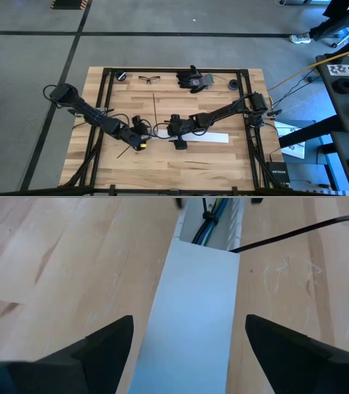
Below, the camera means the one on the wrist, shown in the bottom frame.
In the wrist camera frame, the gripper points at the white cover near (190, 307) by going up.
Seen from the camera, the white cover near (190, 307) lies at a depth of 10 cm.
